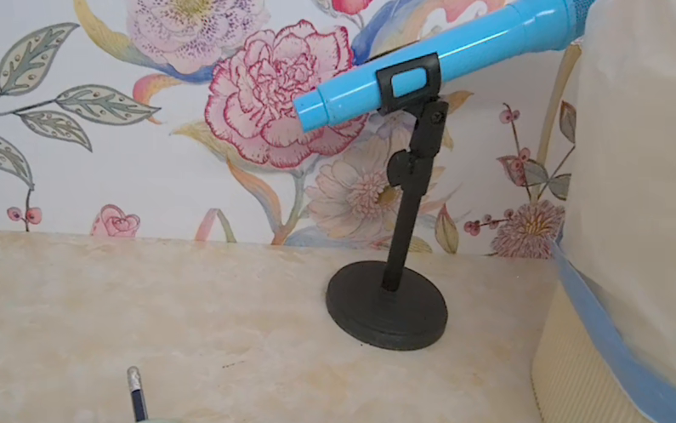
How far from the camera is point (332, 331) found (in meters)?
0.499

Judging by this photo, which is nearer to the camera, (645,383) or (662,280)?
(662,280)

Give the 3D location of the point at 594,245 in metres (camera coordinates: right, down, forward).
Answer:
(0.150, 0.020, 0.359)

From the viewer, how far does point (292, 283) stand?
0.552 metres

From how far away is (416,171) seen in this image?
1.524 feet

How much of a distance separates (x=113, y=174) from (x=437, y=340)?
336 millimetres

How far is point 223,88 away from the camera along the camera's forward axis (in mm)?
523

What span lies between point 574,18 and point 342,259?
0.962ft

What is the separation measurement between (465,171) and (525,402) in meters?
0.230

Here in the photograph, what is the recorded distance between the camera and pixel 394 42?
21.09 inches

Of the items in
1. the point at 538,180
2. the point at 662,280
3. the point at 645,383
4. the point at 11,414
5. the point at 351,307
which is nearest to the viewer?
the point at 662,280

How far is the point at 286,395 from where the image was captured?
1.401 ft

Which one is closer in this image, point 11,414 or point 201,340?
point 11,414

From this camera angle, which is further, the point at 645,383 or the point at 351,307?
the point at 351,307

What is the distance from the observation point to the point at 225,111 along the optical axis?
0.534m

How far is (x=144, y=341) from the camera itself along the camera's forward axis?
0.446 metres

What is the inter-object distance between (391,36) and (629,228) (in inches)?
11.15

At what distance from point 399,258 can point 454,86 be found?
0.168 m

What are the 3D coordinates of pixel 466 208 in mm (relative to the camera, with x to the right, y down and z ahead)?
(132, -2, 629)

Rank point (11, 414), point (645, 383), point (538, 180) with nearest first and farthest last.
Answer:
1. point (645, 383)
2. point (11, 414)
3. point (538, 180)

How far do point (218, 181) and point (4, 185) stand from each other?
205mm

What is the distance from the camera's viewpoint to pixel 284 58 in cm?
52.3

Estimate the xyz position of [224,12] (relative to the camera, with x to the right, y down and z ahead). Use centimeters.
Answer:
(-10.0, -16.0, 49.5)
